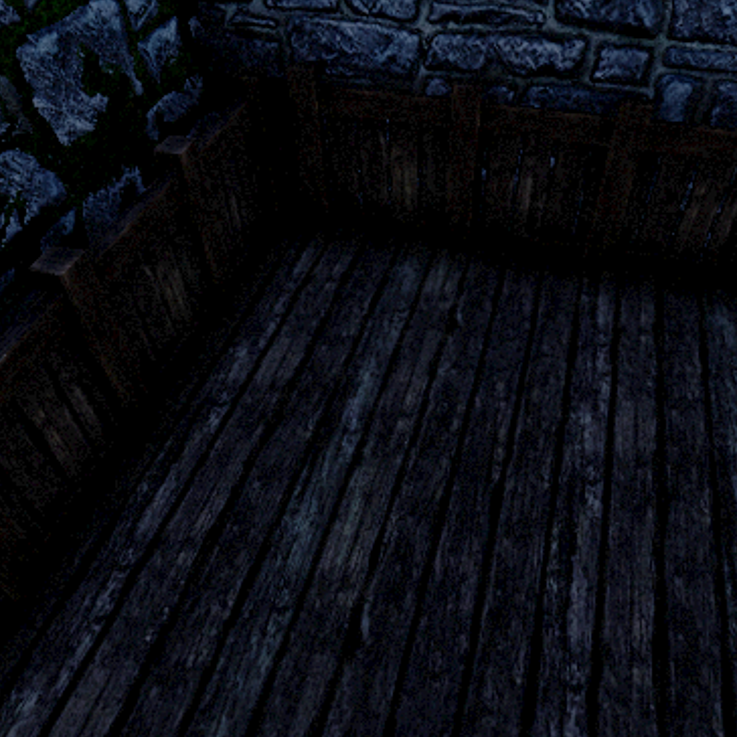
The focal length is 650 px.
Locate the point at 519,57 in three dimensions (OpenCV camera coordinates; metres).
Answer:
(0.84, -1.70, 3.57)

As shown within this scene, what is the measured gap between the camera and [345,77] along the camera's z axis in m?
3.96

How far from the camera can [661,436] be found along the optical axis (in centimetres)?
333

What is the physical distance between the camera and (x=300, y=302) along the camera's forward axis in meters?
4.18

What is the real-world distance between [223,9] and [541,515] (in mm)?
3374

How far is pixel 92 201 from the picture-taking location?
3.34 m

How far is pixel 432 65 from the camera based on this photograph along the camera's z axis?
3749 mm

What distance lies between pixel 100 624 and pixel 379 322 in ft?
7.22

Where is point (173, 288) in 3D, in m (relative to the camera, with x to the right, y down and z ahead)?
(-1.06, -0.43, 3.64)

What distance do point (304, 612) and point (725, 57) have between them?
134 inches

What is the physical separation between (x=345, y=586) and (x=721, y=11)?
10.8 feet

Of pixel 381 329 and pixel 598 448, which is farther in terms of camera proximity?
pixel 381 329

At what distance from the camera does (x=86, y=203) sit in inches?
130

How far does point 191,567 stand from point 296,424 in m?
0.91

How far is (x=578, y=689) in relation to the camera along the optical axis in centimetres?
248

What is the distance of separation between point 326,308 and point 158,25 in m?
1.79

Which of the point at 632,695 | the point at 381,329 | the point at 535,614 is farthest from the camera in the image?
the point at 381,329

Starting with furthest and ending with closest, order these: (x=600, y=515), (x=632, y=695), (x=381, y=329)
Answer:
1. (x=381, y=329)
2. (x=600, y=515)
3. (x=632, y=695)

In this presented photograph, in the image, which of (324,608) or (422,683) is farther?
(324,608)

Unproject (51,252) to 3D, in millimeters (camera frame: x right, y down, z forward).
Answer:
(-1322, -482, 2804)

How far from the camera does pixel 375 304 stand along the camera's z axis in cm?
414

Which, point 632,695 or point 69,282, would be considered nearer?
point 632,695

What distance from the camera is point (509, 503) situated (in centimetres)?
308
